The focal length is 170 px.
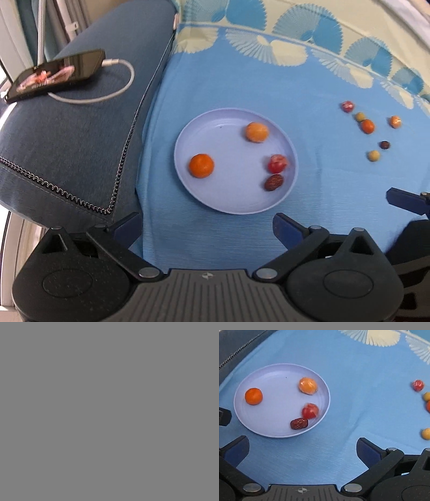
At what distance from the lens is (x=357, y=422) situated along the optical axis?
13.58 inches

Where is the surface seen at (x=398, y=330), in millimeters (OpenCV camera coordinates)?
(303, -322, 571)

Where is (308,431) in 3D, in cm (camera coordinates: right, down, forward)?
(-3.0, 3.0, 32.1)

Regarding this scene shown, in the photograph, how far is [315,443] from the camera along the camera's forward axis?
309mm

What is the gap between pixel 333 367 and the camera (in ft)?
1.44

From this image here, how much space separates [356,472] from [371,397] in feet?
0.60

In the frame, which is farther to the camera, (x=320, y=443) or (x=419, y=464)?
(x=320, y=443)

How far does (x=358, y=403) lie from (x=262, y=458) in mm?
231

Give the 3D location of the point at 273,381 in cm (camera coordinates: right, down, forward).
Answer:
(-11.7, -7.9, 37.9)

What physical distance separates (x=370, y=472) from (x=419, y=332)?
688 millimetres

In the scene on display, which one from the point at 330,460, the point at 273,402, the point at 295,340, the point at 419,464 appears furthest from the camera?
the point at 295,340

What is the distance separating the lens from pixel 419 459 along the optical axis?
0.262 ft

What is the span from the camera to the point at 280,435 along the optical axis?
30.1cm

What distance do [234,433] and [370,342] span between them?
0.49 meters

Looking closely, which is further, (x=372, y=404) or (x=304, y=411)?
(x=372, y=404)

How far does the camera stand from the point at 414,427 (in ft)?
1.15

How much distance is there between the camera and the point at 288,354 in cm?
45.3

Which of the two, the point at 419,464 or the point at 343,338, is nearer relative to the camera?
the point at 419,464

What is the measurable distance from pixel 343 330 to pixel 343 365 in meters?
0.20

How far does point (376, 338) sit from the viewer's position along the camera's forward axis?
0.55 metres

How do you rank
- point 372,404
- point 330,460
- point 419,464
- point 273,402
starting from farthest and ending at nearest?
point 372,404 → point 273,402 → point 330,460 → point 419,464

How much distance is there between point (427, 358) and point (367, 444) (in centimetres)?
56.7

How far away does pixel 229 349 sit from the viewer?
349mm
